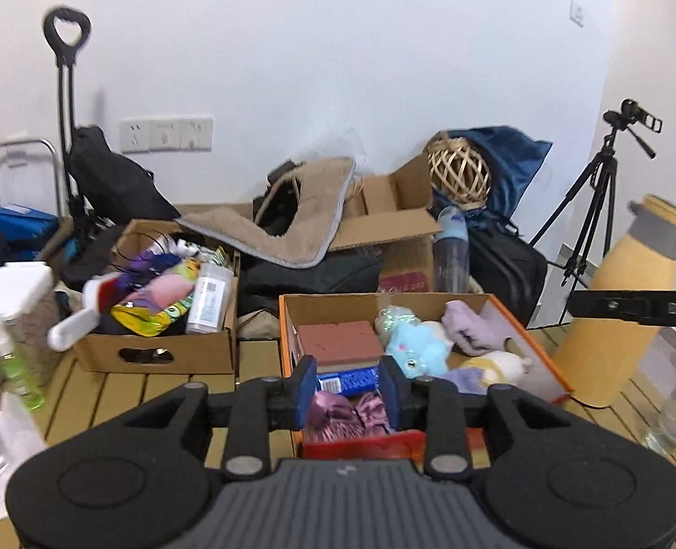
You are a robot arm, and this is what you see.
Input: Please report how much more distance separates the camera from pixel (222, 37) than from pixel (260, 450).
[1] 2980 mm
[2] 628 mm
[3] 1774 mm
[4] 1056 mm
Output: [2]
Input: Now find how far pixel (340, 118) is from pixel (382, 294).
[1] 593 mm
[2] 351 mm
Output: [1]
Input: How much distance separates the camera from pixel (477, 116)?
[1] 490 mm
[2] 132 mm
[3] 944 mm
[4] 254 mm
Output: [3]
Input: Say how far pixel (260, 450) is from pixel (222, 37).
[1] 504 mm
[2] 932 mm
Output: [2]
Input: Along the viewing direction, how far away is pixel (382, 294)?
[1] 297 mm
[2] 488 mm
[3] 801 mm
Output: [2]
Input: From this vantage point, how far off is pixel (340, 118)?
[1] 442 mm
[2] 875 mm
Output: [2]
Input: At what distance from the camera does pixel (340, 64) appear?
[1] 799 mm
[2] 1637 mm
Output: [1]
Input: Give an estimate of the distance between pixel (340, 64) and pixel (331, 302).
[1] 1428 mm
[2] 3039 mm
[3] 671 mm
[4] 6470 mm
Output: [3]
